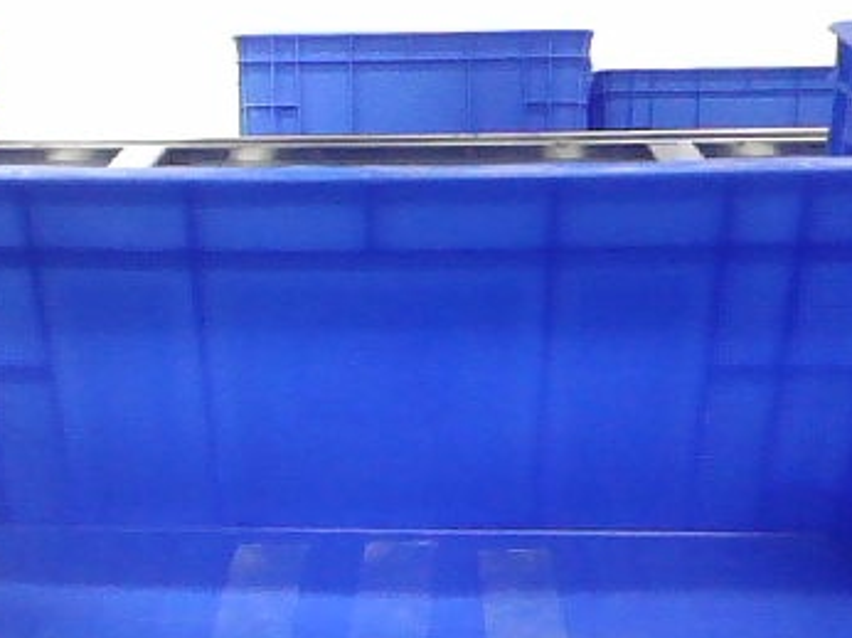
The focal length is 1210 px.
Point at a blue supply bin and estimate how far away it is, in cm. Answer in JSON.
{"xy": [390, 82], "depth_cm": 144.4}
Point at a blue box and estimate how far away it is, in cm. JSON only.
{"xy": [631, 99], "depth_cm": 173.2}
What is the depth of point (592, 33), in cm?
142.3
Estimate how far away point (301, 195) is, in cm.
45.8
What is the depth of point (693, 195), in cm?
45.2
